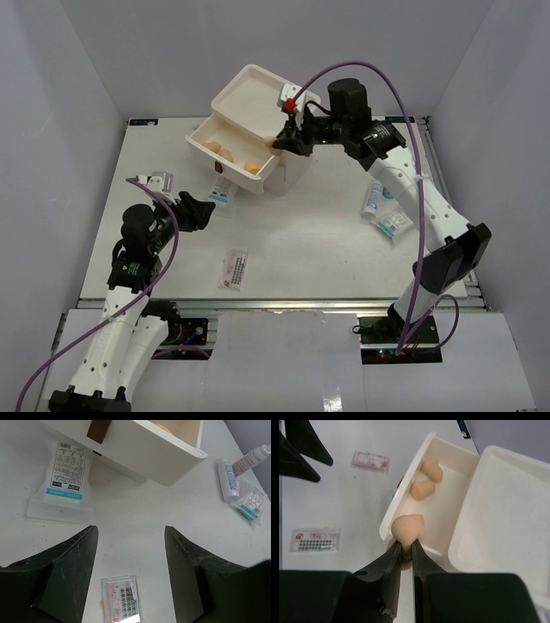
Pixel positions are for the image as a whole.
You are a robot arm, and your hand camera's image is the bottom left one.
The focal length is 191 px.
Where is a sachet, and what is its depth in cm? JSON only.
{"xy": [67, 473], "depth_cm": 34.4}
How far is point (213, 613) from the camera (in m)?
0.061
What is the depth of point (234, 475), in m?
0.590
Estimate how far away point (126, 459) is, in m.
0.261
